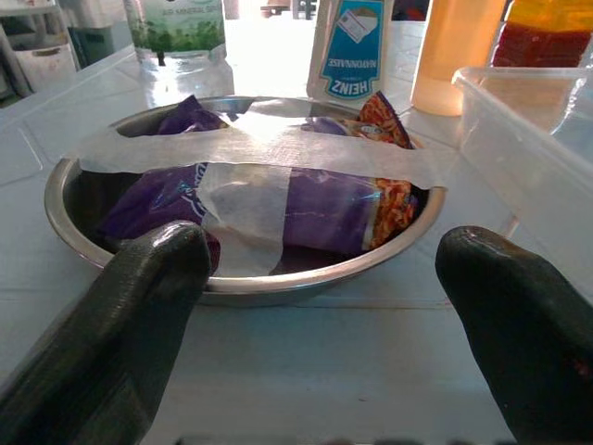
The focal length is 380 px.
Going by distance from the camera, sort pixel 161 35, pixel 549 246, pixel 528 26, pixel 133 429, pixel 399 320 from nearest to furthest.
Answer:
pixel 133 429
pixel 399 320
pixel 549 246
pixel 161 35
pixel 528 26

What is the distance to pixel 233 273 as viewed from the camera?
0.139 meters

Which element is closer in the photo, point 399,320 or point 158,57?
point 399,320

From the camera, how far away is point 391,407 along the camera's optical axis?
0.371 feet

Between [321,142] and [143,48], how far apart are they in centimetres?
14.3

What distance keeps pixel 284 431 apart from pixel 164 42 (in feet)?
0.738

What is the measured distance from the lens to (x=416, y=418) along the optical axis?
0.372ft

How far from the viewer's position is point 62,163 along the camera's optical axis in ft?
0.525

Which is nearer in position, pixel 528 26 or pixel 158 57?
pixel 158 57

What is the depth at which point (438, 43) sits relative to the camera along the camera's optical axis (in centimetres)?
28.8

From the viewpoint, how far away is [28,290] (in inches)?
5.60

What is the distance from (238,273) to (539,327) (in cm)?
9.8

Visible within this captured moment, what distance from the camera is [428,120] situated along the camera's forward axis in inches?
12.04

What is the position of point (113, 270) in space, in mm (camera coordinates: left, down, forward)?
(34, 9, 69)

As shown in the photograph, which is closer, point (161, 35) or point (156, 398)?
point (156, 398)

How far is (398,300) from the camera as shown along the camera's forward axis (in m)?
0.143

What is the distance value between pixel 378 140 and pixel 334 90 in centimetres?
11.6

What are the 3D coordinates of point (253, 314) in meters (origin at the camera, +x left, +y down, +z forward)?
(0.017, 0.033, 0.135)

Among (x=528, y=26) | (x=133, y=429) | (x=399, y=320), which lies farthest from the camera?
(x=528, y=26)

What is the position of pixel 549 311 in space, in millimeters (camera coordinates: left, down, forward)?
(-41, 15, 61)

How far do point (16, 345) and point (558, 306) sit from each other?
5.91 inches

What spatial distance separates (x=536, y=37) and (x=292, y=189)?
0.922ft

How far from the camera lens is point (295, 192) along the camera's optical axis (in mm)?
146
